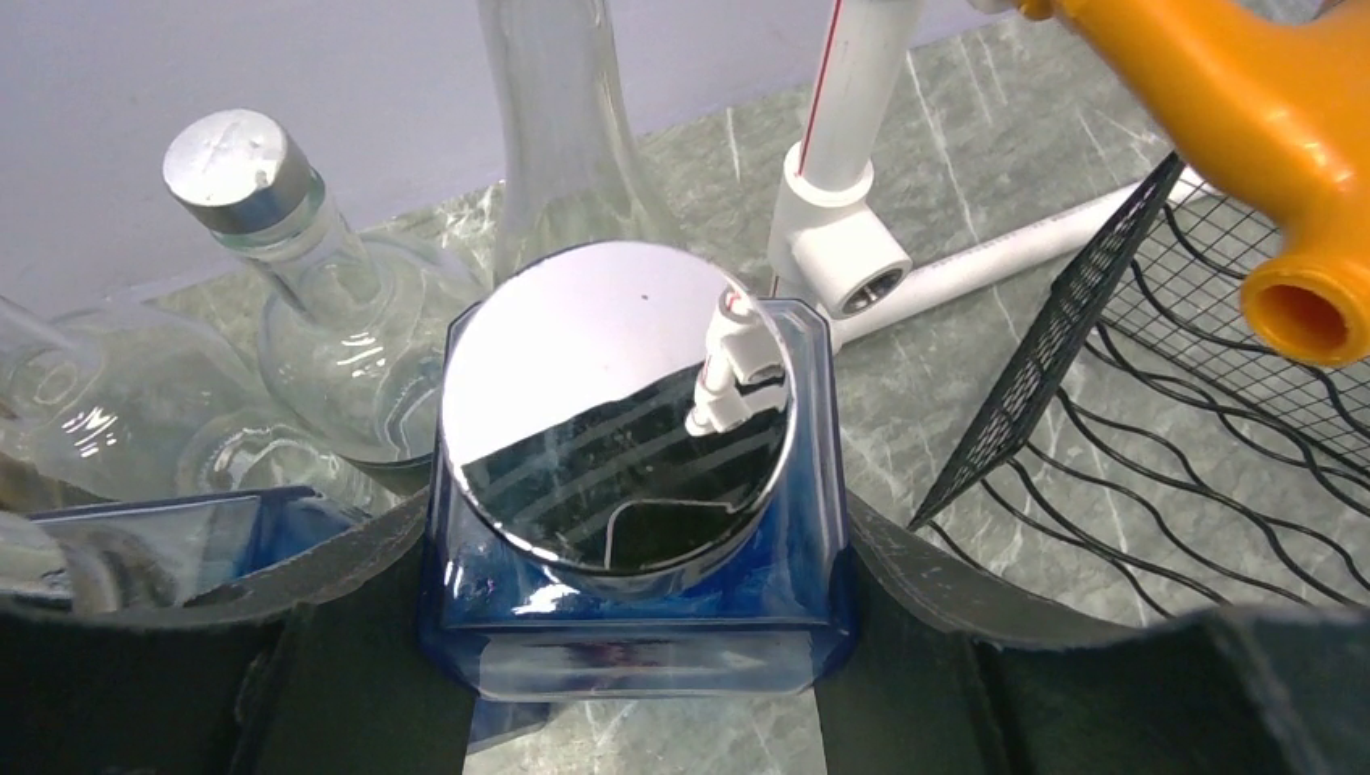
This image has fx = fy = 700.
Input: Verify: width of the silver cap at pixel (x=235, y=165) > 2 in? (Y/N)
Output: N
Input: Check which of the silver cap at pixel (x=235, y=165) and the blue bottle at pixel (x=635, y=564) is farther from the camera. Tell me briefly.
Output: The silver cap, I'd say.
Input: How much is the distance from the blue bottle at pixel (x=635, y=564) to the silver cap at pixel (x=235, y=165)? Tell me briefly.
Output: Somewhere around 6.6 in.
